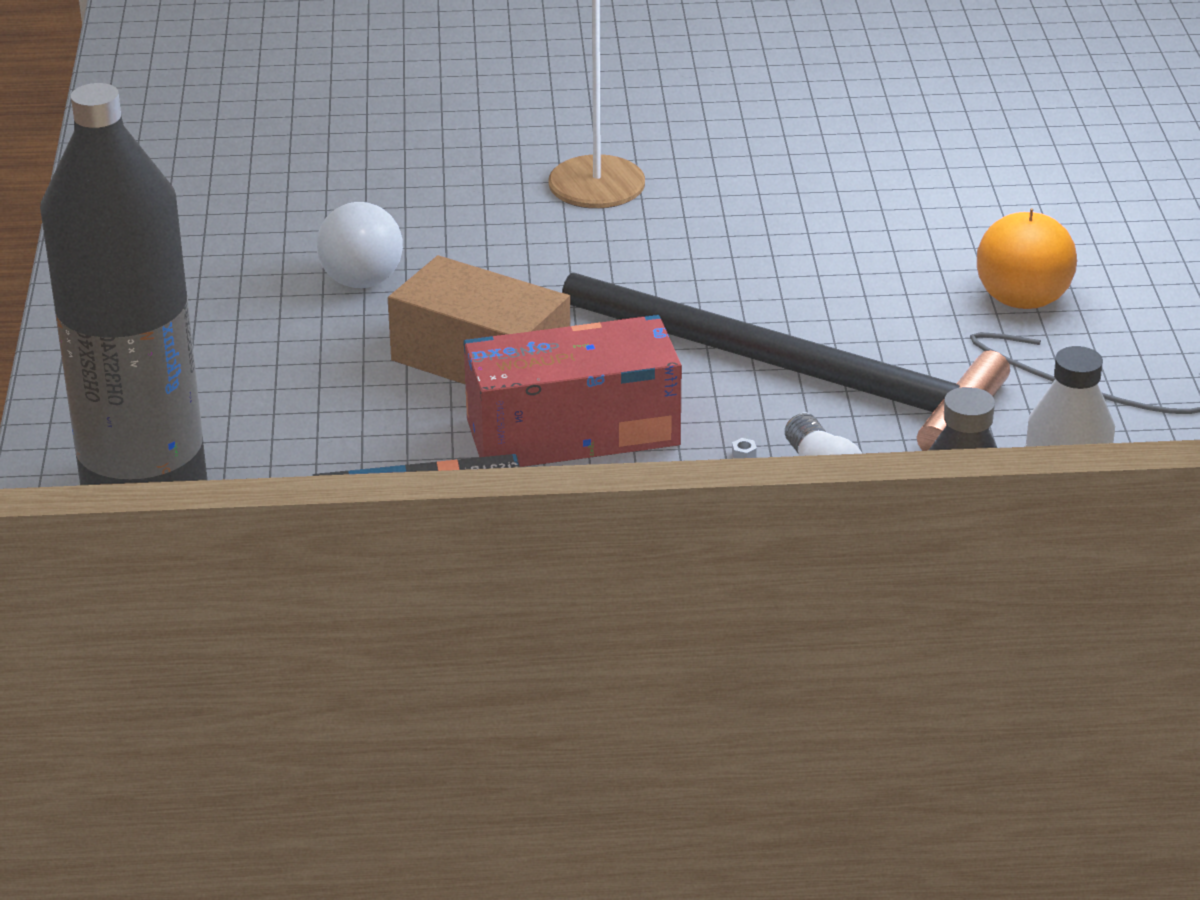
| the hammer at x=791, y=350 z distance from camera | 2.01 metres |
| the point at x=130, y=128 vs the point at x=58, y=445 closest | the point at x=58, y=445 |
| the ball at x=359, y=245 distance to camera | 2.08 metres |
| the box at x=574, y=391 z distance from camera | 1.90 metres |
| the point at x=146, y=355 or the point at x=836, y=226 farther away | the point at x=836, y=226 |
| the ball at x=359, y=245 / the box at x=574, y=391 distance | 0.27 metres |
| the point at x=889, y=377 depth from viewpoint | 1.97 metres |
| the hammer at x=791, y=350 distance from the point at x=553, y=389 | 0.21 metres |
